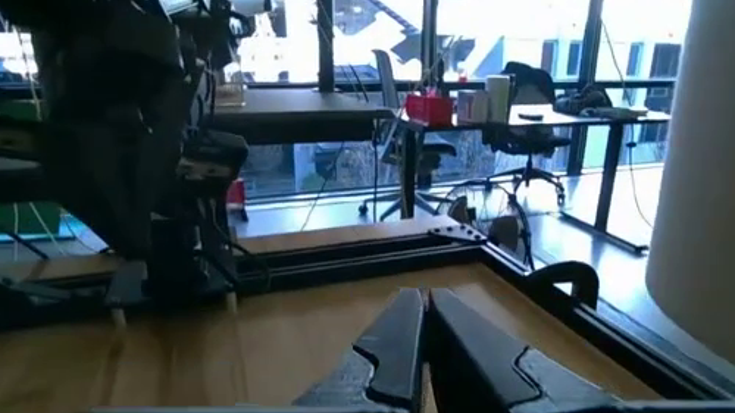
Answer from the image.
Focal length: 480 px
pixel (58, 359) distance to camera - 41.7 centimetres
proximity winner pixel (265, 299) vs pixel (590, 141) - pixel (265, 299)
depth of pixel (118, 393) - 37.4 centimetres
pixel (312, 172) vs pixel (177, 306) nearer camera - pixel (177, 306)
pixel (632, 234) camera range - 310.9 centimetres
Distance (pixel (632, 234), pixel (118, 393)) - 337.7 centimetres
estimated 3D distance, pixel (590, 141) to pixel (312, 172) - 232.6 centimetres
